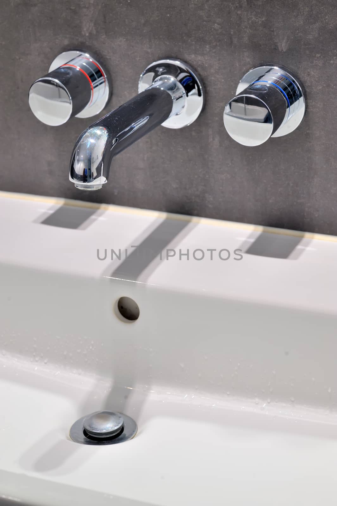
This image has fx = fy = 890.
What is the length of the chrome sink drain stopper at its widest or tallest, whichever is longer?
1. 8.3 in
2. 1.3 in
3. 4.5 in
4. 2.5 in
4
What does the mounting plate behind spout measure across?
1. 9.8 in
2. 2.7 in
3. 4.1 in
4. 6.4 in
2
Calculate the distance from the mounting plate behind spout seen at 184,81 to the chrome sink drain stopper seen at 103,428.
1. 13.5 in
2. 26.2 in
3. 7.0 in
1
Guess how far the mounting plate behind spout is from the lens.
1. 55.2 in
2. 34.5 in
2
